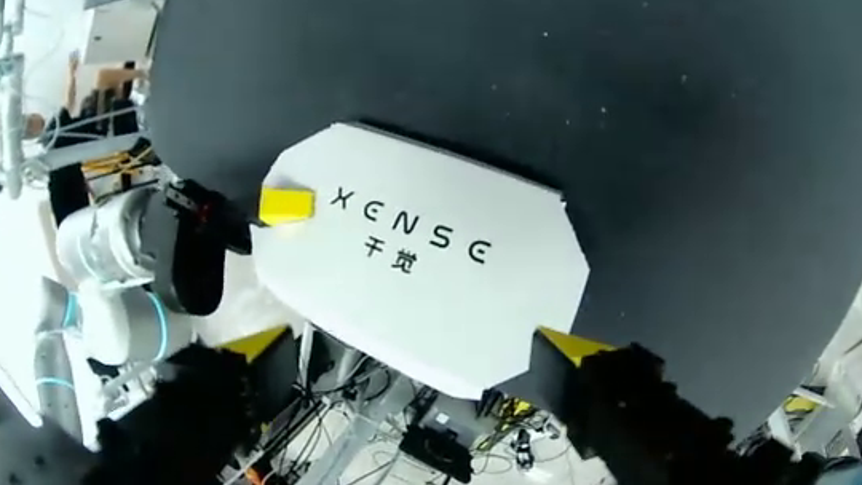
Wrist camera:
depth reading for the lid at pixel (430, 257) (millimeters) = 226
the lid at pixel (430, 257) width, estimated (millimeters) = 161
